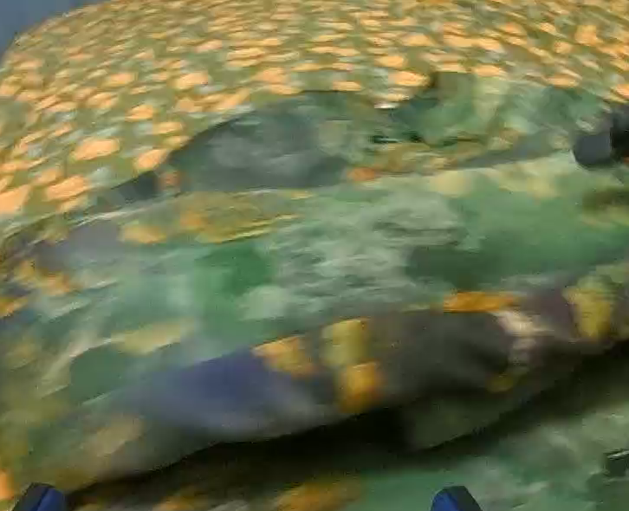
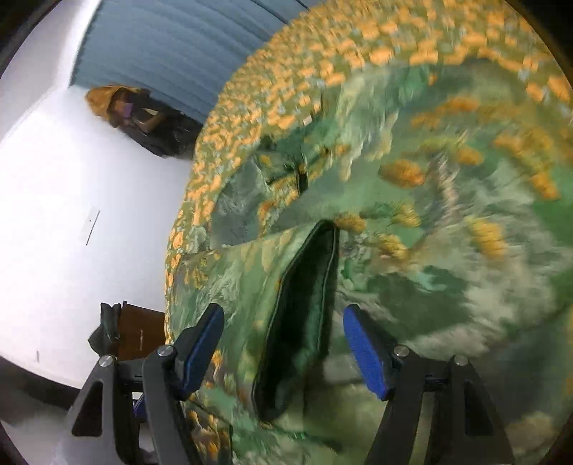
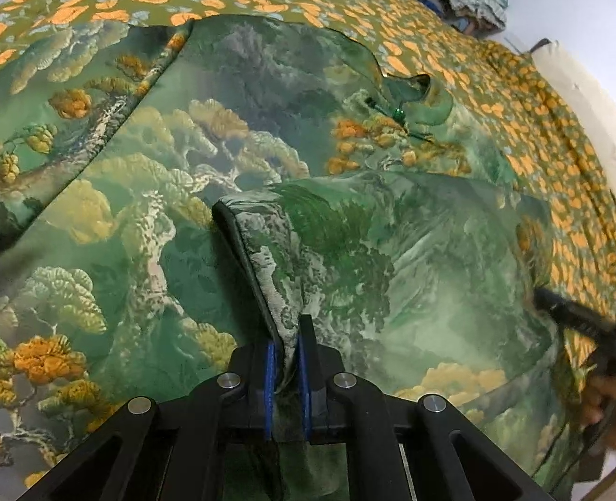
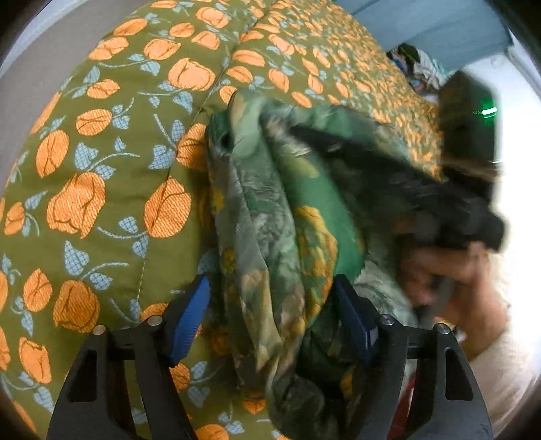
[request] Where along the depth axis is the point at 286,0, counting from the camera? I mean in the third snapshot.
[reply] Around 0.314 metres
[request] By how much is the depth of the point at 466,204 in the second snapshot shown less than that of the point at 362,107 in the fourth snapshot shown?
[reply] 0.253 metres
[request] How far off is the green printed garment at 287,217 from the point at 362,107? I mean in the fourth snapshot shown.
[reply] Around 0.368 metres
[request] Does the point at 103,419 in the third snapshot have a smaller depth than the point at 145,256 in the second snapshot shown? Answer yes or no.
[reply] Yes
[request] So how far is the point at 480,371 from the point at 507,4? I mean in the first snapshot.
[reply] Around 1.026 metres
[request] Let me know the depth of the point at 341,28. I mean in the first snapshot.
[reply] Around 0.787 metres
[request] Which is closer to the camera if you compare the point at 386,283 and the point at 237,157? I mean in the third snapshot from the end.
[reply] The point at 386,283
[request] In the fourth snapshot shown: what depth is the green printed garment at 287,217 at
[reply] Around 0.114 metres
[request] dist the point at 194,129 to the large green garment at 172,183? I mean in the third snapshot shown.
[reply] Around 0.033 metres
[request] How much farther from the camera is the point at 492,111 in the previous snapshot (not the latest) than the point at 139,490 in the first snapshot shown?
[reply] 0.375 metres
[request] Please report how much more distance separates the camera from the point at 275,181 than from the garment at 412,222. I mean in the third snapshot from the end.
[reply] Around 0.152 metres
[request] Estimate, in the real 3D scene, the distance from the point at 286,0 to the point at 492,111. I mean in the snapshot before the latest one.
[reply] Around 0.535 metres
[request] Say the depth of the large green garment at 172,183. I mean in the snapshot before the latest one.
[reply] Around 0.109 metres
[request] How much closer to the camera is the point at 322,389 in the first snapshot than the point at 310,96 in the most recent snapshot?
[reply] 0.067 metres
